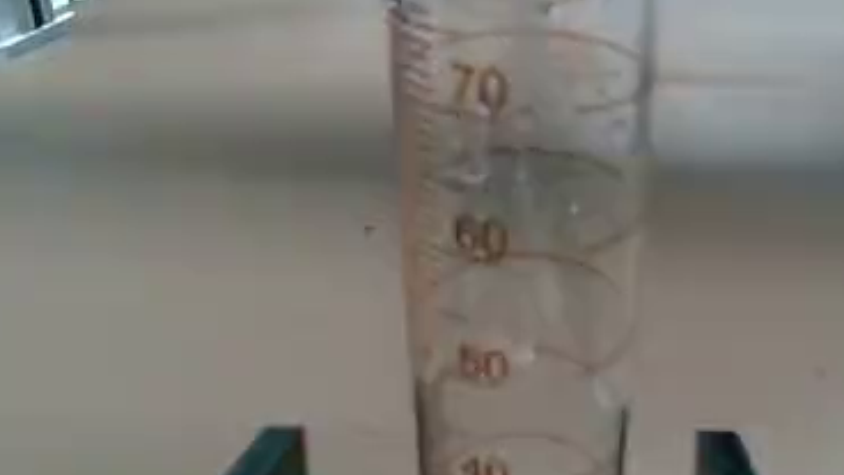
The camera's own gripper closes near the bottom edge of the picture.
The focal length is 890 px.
- range to the graduated cylinder at (514, 203) from gripper tips (millimetres): 74
